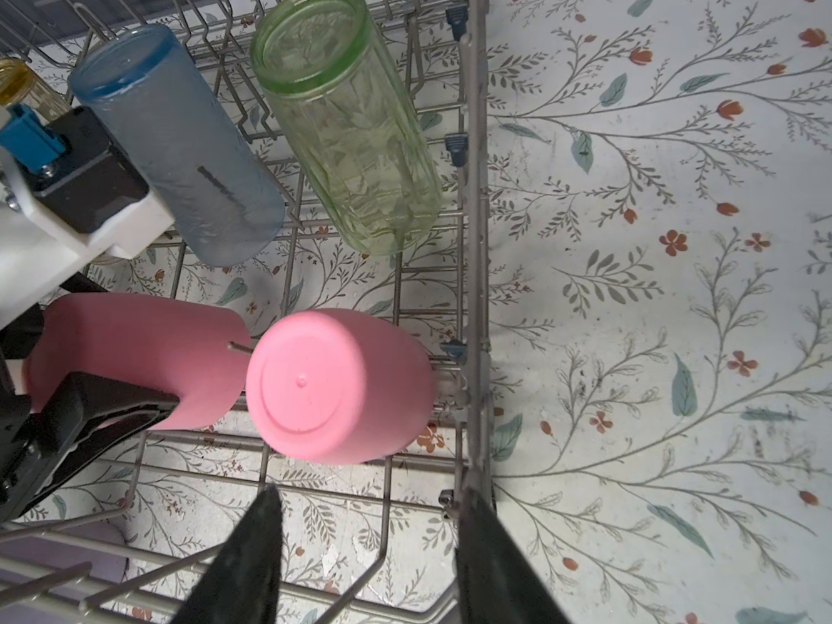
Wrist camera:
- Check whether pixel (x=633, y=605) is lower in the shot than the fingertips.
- yes
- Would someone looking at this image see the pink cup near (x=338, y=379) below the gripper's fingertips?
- no
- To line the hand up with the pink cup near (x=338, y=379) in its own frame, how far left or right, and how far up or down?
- 0.015 m left; 0.024 m down
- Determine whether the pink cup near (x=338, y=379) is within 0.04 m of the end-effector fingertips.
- no
